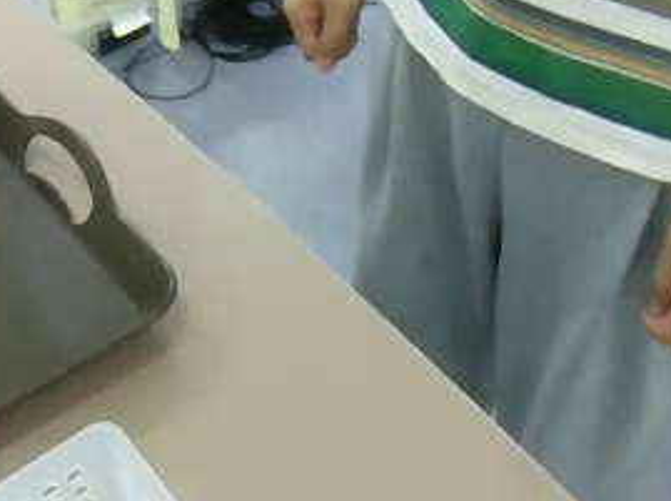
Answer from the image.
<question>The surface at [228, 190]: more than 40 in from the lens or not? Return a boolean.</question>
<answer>False</answer>
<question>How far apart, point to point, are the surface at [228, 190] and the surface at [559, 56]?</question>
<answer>Roughly 221 mm.</answer>
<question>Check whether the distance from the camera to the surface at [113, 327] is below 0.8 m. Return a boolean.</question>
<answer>True</answer>
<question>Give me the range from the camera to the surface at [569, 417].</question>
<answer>It's 722 mm away.</answer>
